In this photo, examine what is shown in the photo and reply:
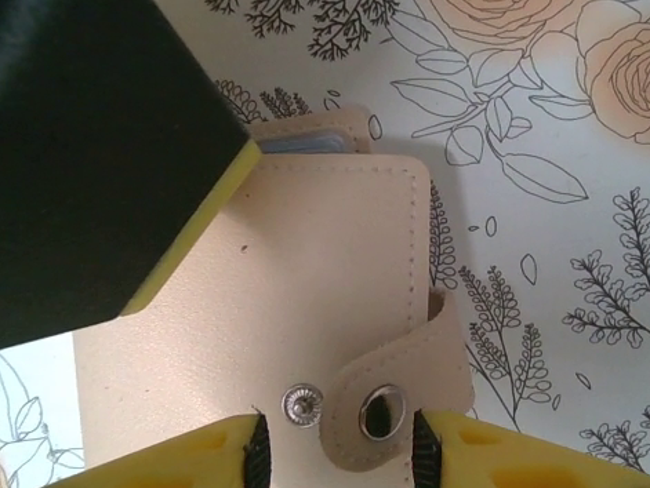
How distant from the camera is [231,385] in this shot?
114 millimetres

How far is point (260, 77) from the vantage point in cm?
12.3

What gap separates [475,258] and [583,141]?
3.5cm

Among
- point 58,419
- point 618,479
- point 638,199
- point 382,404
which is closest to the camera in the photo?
point 618,479

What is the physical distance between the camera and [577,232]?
0.120 m

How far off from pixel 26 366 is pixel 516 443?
0.396ft

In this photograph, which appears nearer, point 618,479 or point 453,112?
point 618,479

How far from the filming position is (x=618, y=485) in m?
0.063

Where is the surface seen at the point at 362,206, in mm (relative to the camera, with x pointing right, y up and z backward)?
(8, 8, -112)

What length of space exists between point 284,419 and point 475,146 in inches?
2.84

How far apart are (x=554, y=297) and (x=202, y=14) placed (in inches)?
4.08

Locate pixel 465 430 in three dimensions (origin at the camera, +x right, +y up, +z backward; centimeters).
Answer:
(2.1, -2.8, -8.1)

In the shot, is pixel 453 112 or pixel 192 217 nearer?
pixel 192 217

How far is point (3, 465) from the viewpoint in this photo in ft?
0.468

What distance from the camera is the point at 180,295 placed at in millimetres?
116

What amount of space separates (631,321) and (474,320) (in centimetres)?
3.5

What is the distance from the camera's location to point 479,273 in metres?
0.123

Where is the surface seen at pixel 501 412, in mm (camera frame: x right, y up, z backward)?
(42, -40, -127)

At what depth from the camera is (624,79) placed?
0.115m

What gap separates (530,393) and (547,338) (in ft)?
0.045

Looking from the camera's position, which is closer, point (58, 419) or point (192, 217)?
point (192, 217)

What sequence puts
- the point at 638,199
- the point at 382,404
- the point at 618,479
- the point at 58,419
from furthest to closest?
1. the point at 58,419
2. the point at 638,199
3. the point at 382,404
4. the point at 618,479

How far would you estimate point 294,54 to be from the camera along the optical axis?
0.122 m
